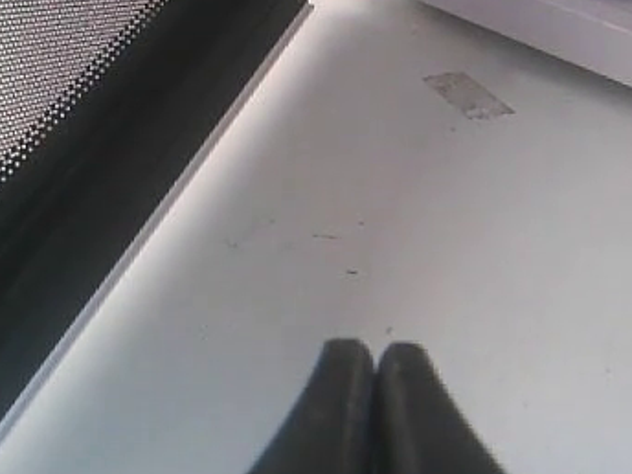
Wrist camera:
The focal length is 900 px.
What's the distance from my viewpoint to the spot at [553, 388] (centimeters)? 34.3 cm
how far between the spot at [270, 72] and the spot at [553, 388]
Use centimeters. 25.4 cm
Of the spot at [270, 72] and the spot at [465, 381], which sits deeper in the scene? the spot at [270, 72]
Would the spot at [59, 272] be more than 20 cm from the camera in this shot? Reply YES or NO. YES
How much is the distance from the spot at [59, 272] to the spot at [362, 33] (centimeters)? 23.2 cm
